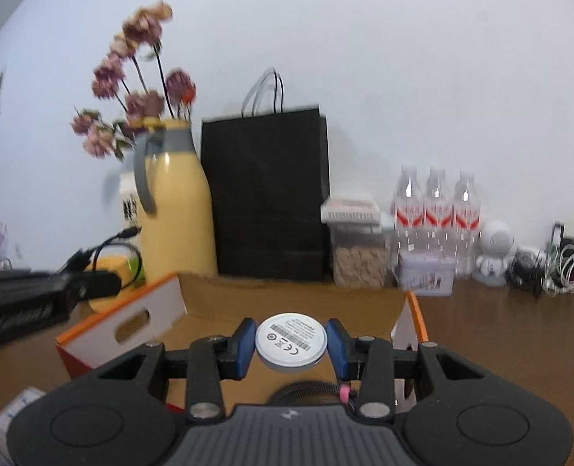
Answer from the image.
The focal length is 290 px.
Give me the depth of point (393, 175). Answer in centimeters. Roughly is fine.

57

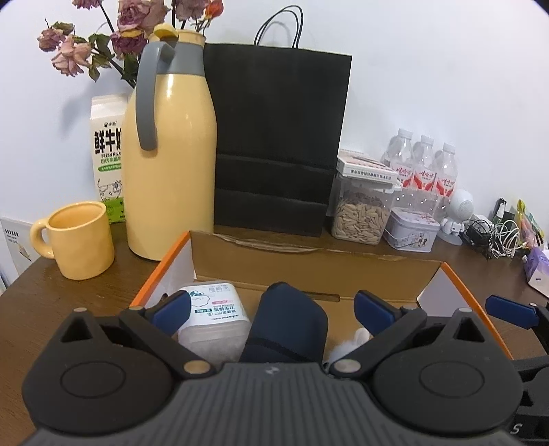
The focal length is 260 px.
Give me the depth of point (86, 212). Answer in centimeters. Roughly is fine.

30

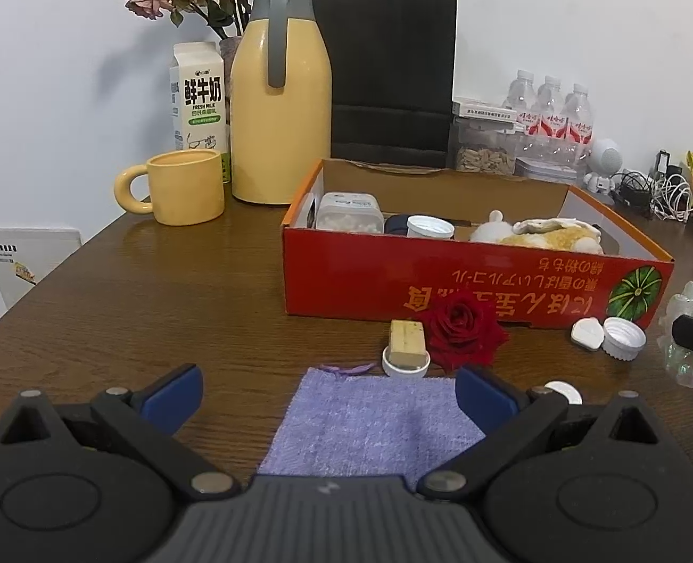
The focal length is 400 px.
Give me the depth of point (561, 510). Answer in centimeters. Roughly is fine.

5

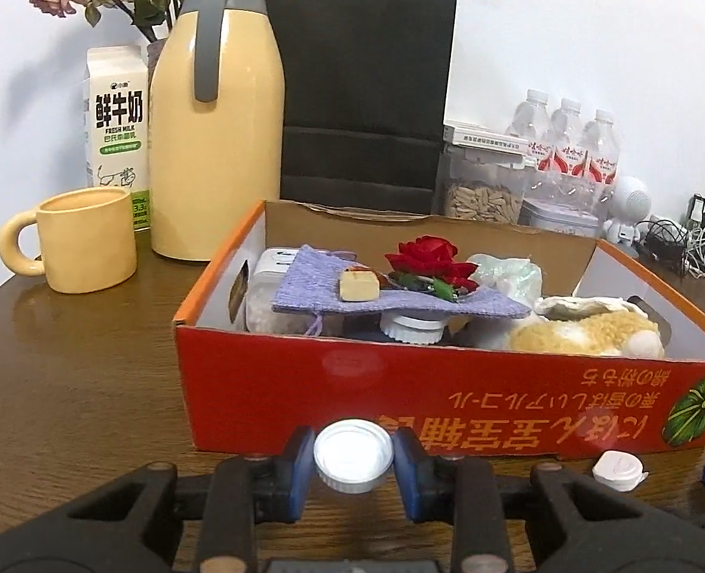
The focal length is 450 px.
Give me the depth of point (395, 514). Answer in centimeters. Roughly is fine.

18

